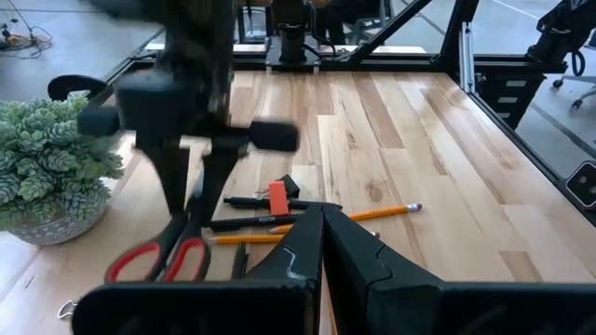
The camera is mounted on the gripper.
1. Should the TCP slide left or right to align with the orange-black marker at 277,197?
left
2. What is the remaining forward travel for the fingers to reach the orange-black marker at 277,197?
9.2 in
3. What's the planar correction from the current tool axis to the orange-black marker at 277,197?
left by 1.5 in and down by 4.0 in
